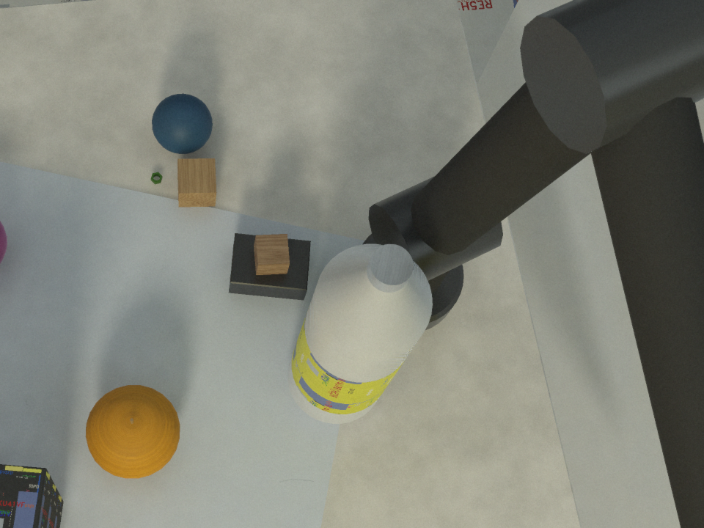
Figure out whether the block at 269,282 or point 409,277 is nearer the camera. point 409,277
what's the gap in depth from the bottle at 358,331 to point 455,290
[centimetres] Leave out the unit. 25.3
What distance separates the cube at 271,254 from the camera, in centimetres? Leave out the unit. 111.4
